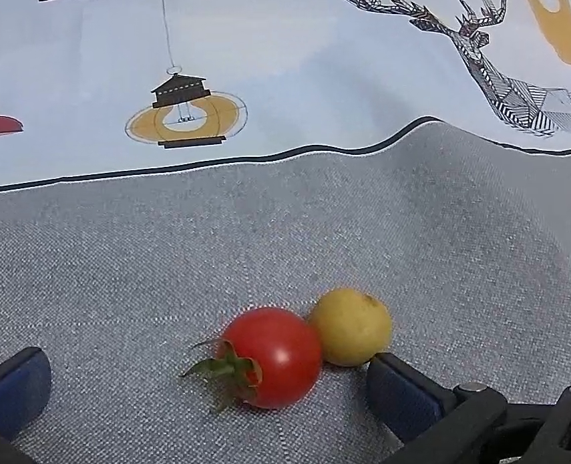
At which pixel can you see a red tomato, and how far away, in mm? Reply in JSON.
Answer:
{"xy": [278, 357], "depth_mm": 131}

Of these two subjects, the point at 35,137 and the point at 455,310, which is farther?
the point at 35,137

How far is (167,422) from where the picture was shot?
12.9 cm

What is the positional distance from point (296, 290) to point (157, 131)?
0.408 ft

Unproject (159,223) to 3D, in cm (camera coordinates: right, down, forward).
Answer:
(-4.9, -0.4, 19.3)

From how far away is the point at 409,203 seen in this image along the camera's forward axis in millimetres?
212

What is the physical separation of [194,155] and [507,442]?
0.189 metres

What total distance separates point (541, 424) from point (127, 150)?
0.212 meters

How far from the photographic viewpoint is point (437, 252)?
189 millimetres

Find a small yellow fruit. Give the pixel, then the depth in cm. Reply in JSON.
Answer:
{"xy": [352, 327], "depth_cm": 14.4}

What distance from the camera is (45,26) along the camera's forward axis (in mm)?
305

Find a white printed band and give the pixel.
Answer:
[215, 27]

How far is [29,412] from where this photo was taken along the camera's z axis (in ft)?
0.363

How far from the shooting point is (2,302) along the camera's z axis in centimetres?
15.4

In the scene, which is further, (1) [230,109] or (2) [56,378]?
(1) [230,109]

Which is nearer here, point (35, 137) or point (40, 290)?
point (40, 290)

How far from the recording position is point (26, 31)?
0.990ft

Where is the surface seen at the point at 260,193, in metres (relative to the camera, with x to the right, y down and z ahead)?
(-0.010, -0.016, 0.212)

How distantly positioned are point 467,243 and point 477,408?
0.116 meters

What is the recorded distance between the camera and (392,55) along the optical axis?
0.320 meters
